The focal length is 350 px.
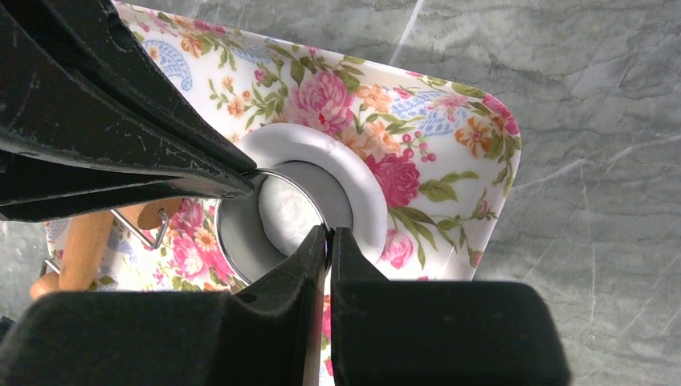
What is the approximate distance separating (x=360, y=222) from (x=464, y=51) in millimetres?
82

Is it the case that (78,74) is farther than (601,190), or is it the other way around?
(601,190)

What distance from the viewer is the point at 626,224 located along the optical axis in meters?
0.13

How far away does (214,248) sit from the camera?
21.7cm

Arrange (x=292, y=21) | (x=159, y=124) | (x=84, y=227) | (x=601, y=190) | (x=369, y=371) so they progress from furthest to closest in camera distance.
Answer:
(x=84, y=227) > (x=292, y=21) > (x=601, y=190) > (x=159, y=124) > (x=369, y=371)

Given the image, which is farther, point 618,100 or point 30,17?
point 618,100

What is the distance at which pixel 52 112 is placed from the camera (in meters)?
0.07

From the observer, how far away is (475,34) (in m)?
0.13

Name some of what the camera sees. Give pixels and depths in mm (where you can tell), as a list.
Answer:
- flattened white dough (361,177): 150 mm
- floral tray (450,121): 141 mm
- metal ring cutter (233,241)
- white round disc (289,209): 173 mm

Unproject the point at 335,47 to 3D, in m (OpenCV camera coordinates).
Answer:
(-0.005, -0.064, 0.155)

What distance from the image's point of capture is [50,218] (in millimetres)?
117

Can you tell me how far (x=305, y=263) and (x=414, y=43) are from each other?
99 millimetres

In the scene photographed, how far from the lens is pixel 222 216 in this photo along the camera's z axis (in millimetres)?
165

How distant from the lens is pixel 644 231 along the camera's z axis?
127 millimetres

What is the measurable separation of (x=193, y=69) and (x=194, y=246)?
10.9 centimetres

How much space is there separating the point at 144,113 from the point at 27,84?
3.5cm

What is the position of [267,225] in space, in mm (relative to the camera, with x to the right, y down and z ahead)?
(-41, 18, 182)

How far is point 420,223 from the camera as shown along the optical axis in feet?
0.52
